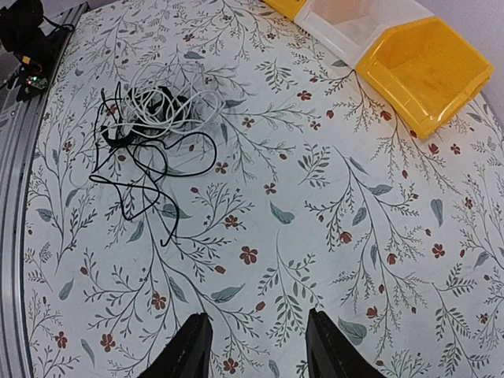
As seen in the photo, from the gripper the translucent white bin @ <347, 25> is off to the right.
Centring the yellow plastic open-topped bin @ <406, 53> horizontally in the photo means moving it to the left.
